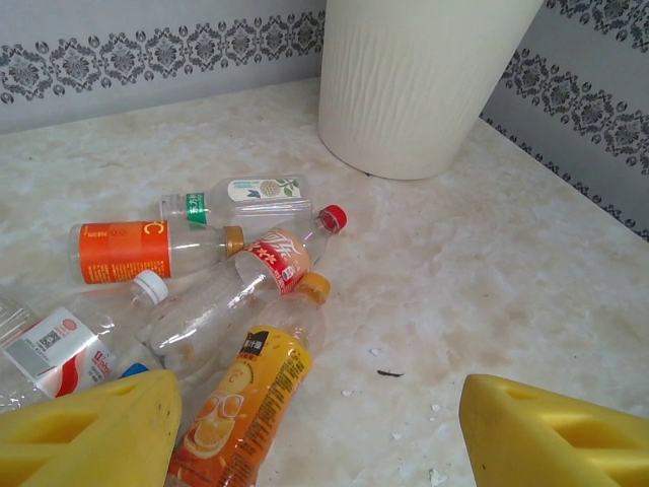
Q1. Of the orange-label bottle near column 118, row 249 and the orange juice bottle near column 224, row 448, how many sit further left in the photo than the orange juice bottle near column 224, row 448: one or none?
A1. one

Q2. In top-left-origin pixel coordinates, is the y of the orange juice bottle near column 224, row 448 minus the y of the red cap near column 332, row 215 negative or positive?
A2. positive

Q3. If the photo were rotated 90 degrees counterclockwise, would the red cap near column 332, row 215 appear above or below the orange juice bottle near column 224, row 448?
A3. above

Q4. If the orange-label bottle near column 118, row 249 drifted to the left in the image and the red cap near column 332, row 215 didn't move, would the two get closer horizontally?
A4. no

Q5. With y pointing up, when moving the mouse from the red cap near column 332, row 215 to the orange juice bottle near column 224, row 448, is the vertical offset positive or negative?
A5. negative

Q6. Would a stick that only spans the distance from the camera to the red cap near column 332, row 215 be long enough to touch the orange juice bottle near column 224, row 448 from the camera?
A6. yes

